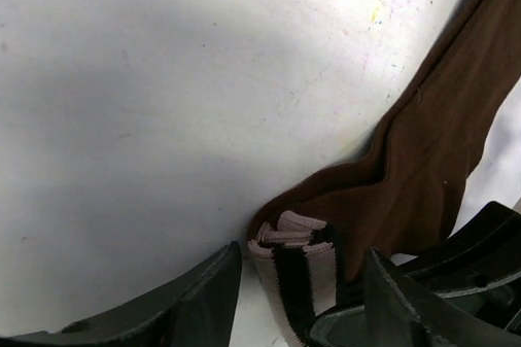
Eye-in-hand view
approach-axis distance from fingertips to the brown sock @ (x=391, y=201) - 5 cm
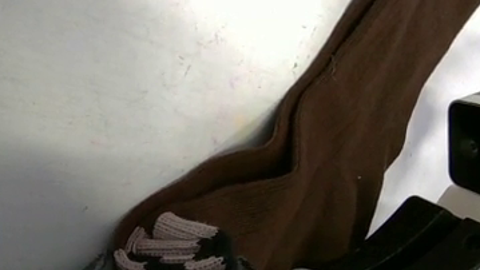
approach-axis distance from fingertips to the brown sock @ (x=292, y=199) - 4 cm
